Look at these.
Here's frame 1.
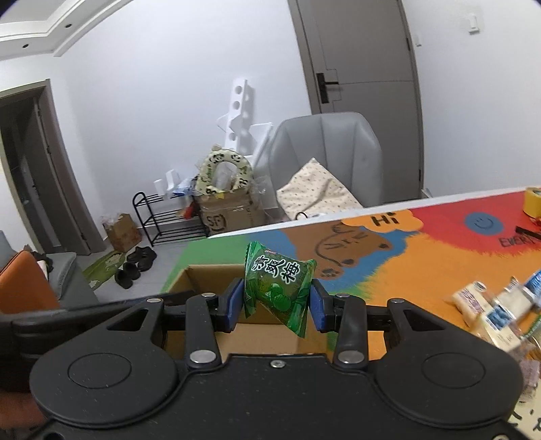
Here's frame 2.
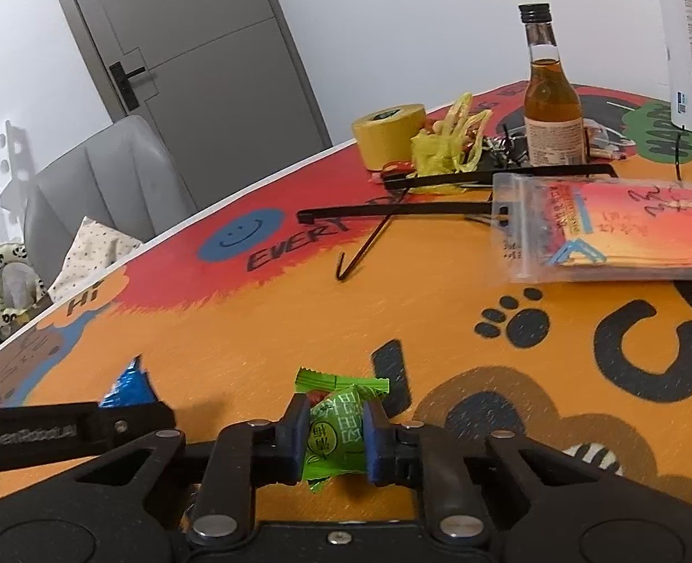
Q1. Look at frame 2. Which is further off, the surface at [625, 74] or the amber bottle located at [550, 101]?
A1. The surface at [625, 74]

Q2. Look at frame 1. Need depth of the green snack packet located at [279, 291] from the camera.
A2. 0.13 m

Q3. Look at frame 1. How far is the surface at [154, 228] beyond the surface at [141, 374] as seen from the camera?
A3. 2.25 m

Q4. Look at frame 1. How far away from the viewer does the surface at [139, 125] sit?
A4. 1.83 m

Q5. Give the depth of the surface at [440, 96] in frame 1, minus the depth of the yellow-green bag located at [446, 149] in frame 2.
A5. 0.92 m

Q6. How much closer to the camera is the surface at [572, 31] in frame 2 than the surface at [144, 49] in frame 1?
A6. 0.98 m

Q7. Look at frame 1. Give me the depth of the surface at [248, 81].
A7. 1.66 m

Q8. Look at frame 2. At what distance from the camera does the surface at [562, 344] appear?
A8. 0.19 m

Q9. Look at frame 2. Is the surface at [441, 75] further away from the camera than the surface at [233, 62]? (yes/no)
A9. No

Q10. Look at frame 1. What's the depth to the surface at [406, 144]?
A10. 1.78 m

